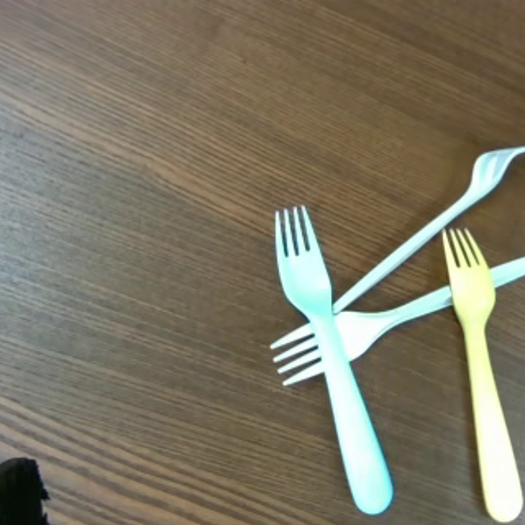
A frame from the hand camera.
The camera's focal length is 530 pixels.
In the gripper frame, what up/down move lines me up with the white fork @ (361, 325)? down by 0.061 metres
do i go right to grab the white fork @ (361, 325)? yes
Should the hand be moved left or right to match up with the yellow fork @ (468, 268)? right
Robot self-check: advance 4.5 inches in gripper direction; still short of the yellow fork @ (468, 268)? yes
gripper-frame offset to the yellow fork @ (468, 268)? right by 0.092 metres, down by 0.042 metres, forward by 0.197 metres
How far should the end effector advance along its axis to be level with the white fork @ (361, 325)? roughly 0.168 metres
